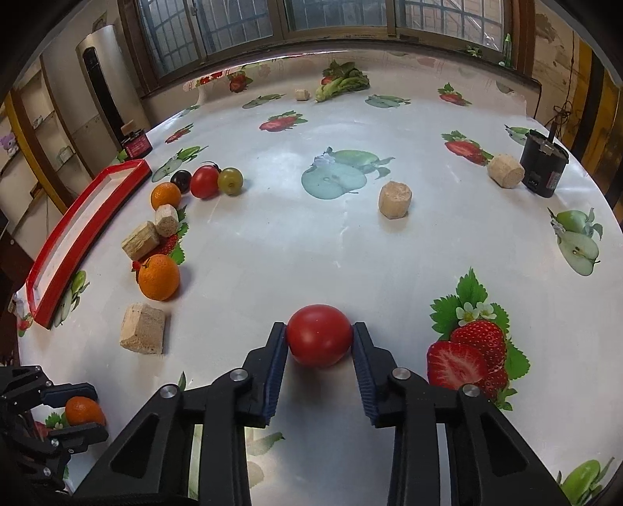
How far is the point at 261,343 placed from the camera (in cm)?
13.3

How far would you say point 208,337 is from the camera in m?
0.138

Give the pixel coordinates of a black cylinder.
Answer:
(543,164)

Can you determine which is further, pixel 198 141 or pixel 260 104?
pixel 260 104

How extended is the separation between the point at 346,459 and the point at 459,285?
0.124 m

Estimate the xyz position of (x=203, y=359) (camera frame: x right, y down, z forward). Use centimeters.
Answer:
(-7.1, 5.7, 13.0)

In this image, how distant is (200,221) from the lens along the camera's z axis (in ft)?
0.663

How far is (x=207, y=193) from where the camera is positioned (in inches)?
8.28

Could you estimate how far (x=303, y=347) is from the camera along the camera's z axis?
107 mm

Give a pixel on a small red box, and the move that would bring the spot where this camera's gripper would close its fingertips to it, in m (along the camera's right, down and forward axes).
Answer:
(136, 146), offset (-0.377, -0.289, 0.212)

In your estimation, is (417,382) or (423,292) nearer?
(417,382)

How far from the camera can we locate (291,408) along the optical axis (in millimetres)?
110

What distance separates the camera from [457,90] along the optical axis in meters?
0.354

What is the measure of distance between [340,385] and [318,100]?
0.432 meters

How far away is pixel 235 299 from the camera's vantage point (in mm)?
151

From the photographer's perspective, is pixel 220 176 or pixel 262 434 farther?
pixel 220 176

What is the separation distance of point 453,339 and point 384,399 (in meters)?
0.073

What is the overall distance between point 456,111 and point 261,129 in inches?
13.53

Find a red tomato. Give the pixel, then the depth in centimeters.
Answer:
(319, 334), 10.7 centimeters

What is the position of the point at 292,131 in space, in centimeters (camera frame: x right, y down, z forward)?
(-3.4, -18.5, 28.6)
